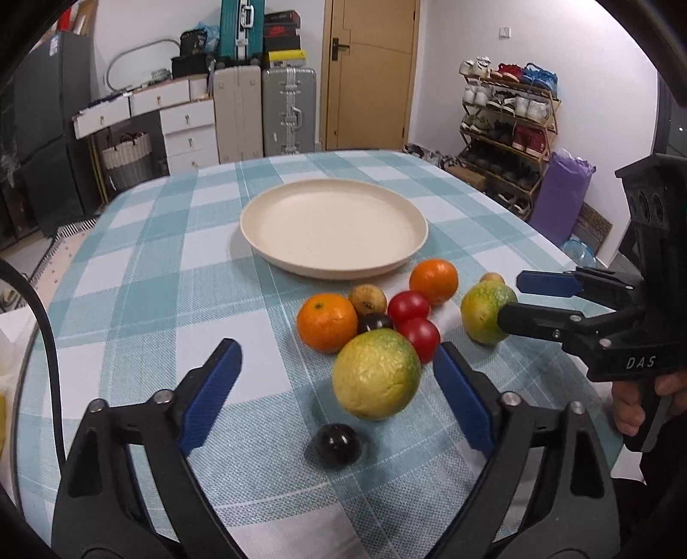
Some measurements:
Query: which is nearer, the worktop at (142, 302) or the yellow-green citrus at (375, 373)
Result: The yellow-green citrus.
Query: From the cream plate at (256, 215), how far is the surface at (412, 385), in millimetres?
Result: 280 millimetres.
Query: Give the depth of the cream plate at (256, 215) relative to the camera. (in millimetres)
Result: 325 millimetres.
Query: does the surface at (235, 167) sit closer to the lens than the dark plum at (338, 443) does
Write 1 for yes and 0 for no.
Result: 0
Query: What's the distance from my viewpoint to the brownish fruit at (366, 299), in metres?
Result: 0.208 metres.
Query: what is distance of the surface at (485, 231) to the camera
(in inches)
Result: 14.6 inches.
